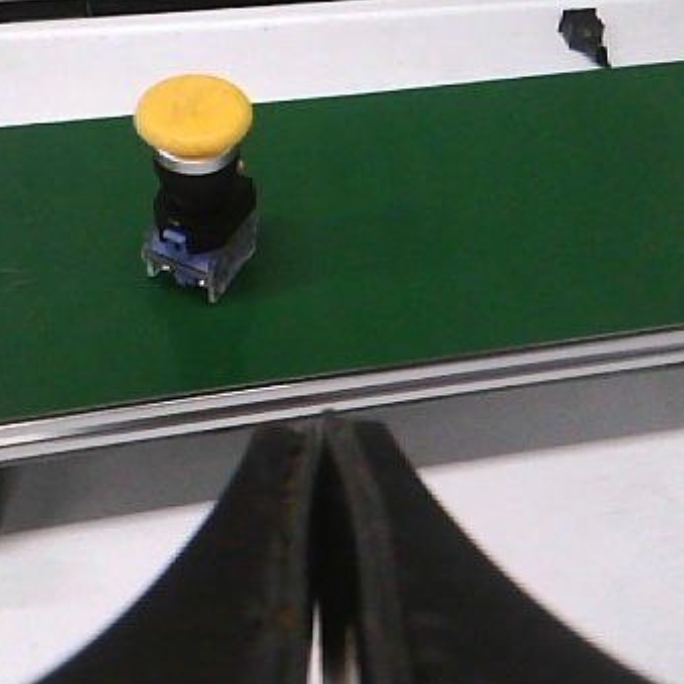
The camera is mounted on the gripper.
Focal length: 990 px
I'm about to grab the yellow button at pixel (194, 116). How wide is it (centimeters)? 4 cm.
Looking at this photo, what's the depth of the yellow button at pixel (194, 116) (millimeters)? 310 mm.
